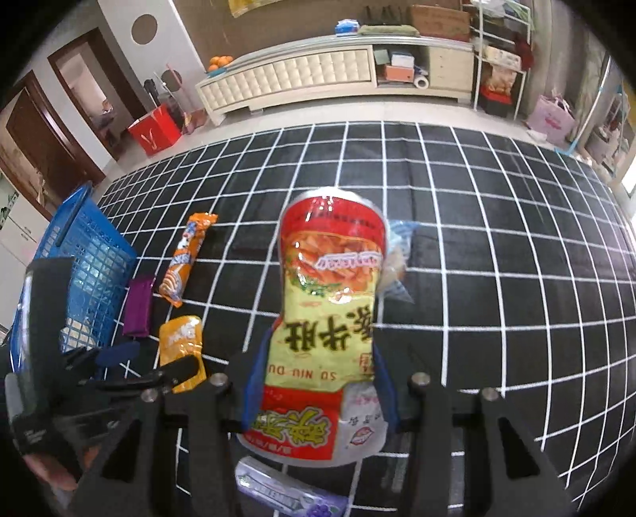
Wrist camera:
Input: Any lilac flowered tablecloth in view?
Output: no
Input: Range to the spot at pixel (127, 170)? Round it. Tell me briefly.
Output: It's 166 cm away.
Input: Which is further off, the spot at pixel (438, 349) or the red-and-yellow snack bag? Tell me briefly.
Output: The spot at pixel (438, 349) is farther.
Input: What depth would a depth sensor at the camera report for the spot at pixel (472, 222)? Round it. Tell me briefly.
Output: The depth is 20 cm.
